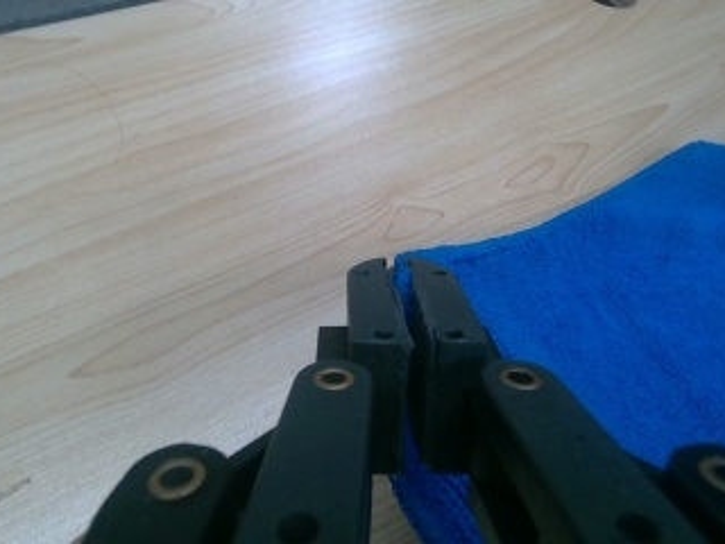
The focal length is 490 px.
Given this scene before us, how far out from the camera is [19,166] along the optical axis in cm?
19.5

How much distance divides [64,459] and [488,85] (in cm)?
25.8

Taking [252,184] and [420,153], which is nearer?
[252,184]

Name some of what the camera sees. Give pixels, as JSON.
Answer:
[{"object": "blue hem", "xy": [404, 270]}]

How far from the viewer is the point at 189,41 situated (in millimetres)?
250

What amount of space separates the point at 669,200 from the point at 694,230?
1.8 centimetres

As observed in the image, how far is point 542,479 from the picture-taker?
0.05 meters

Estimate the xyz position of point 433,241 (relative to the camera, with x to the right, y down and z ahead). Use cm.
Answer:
(3.0, -1.3, 21.1)

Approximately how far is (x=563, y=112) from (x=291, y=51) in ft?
0.49

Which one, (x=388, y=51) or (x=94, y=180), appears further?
(x=388, y=51)

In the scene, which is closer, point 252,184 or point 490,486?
point 490,486

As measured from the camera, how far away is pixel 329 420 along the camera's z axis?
6.4 cm

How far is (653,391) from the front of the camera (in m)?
0.19

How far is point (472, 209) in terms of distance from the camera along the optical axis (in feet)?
0.73

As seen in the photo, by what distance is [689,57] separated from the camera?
320 millimetres

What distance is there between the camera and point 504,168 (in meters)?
0.24

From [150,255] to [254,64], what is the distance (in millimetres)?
121

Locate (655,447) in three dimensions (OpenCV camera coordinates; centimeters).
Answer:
(10.4, 6.2, 17.7)
